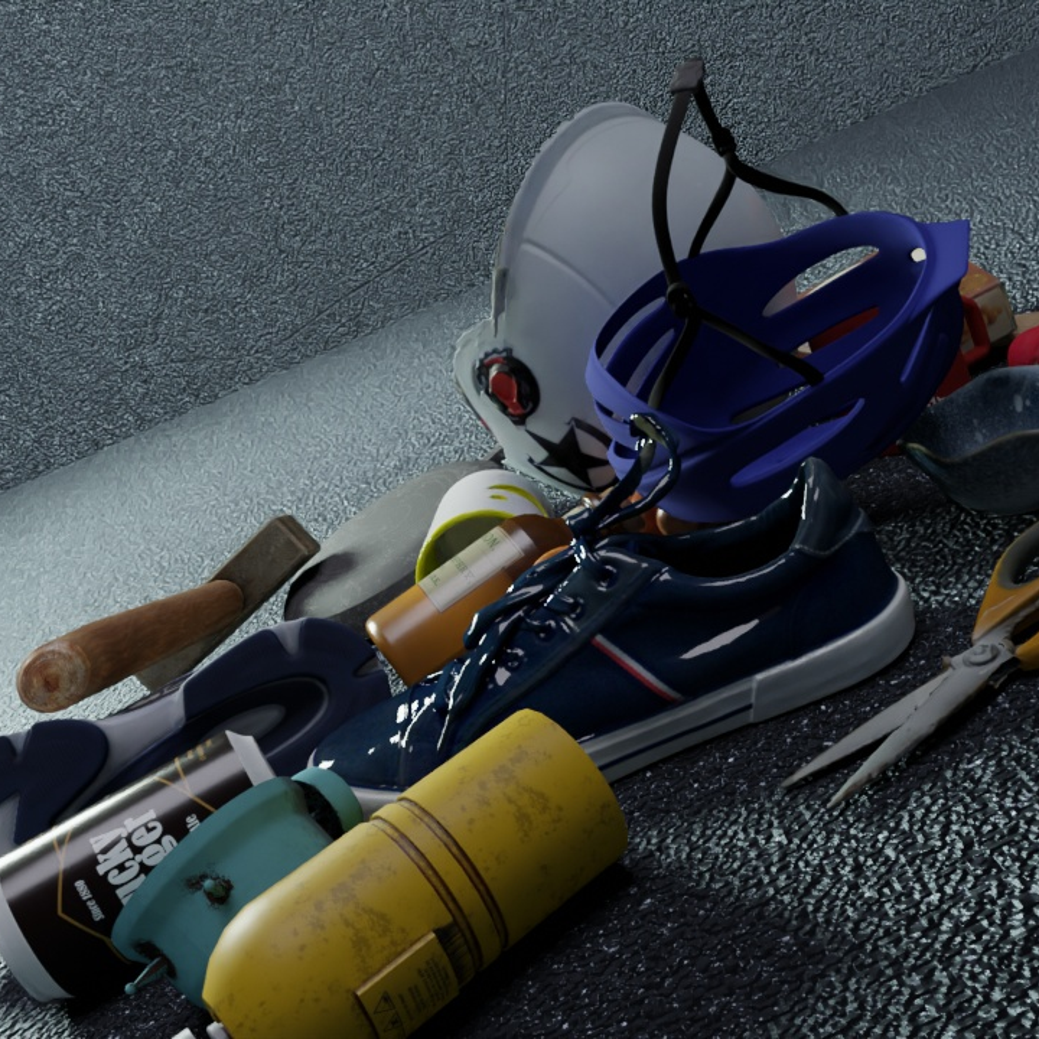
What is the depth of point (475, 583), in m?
0.689
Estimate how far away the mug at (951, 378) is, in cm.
84.2
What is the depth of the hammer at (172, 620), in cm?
81.9
